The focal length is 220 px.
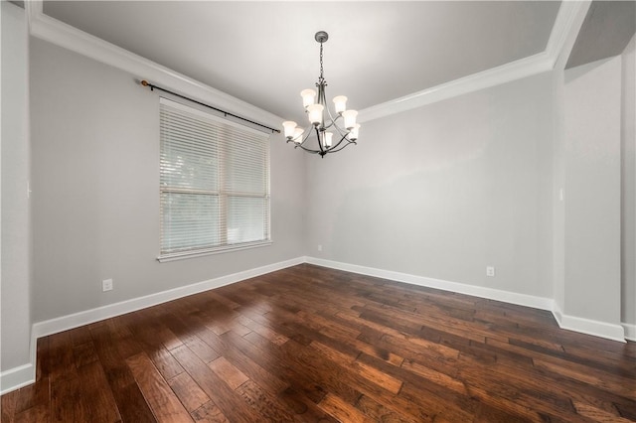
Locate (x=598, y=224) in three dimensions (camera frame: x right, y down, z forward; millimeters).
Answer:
(2507, 120, 1984)

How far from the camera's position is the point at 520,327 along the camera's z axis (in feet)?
6.91

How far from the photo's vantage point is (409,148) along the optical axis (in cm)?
335

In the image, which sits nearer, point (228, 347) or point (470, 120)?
point (228, 347)

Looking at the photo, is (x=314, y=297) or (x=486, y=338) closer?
(x=486, y=338)

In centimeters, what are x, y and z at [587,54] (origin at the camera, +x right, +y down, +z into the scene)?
(234, -136, 193)

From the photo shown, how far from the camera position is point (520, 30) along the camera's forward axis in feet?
6.86

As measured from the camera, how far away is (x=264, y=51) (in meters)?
2.36

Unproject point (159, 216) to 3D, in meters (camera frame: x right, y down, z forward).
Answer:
(-1.88, 0.06, 2.63)

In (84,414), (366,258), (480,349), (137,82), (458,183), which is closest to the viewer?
(84,414)

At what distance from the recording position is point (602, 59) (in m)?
1.98

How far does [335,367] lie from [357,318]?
2.54ft

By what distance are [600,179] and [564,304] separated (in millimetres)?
1186

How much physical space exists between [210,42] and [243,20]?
495 millimetres

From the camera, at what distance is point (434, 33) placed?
2.12 m

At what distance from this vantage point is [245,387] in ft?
4.51

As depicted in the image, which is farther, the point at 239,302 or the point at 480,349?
the point at 239,302

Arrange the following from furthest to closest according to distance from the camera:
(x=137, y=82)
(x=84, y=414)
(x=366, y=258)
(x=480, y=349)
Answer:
1. (x=366, y=258)
2. (x=137, y=82)
3. (x=480, y=349)
4. (x=84, y=414)

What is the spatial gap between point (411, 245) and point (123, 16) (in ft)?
13.3

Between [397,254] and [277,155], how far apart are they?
8.77ft

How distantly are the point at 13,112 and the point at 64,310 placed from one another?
5.63ft

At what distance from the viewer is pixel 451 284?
119 inches

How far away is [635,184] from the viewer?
1903mm
